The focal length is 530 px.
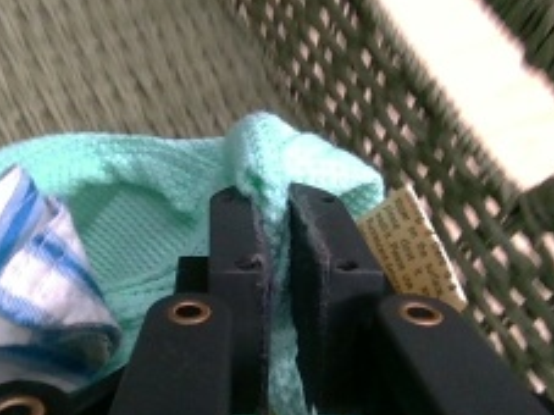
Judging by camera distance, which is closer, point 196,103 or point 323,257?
point 323,257

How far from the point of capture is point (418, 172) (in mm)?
191

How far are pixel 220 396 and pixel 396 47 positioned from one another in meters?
0.149

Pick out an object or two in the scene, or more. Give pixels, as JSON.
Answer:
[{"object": "green cloth", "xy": [135, 181]}]

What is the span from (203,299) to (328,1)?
6.05 inches

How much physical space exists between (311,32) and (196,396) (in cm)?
18.0

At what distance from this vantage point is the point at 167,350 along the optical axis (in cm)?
6.3

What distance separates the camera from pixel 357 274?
7.9 cm

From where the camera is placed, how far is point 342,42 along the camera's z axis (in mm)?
199

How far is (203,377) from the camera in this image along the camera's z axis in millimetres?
59

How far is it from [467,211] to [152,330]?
0.138 meters

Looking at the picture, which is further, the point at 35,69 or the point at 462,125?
the point at 35,69

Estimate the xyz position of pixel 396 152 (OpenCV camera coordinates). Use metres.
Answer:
(0.043, -0.020, 0.197)

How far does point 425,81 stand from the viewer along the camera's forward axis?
0.174m

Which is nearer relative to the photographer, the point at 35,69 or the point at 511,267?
the point at 511,267

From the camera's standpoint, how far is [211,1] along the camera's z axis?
0.812 feet

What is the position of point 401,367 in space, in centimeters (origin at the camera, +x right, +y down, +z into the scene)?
(1.5, 1.9, 6.5)

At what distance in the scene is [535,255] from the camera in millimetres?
165
